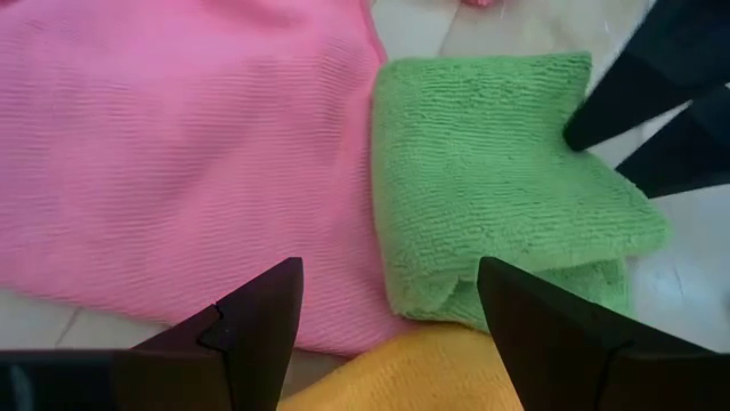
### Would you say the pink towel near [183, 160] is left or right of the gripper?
Left.

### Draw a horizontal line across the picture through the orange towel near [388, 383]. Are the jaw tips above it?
Yes.

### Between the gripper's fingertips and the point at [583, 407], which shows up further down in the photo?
The point at [583, 407].

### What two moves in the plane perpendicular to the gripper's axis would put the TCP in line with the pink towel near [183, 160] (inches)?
3.0 in to the left / 0.9 in up.

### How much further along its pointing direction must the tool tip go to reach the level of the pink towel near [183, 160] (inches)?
About 1.5 in.

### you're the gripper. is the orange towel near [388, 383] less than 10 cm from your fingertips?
Yes.

